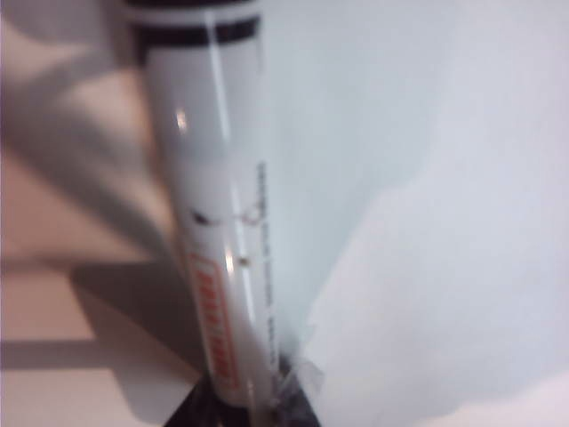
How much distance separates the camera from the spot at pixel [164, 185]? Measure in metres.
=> It's about 0.071 metres away.
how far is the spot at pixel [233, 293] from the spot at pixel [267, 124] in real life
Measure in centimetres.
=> The distance is about 3.3 centimetres.
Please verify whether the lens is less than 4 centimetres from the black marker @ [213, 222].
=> nope
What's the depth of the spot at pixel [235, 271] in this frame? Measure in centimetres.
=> Looks like 7.6 centimetres.
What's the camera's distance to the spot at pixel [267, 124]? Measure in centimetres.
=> Roughly 6.6 centimetres.
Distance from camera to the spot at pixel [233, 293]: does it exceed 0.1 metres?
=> nope
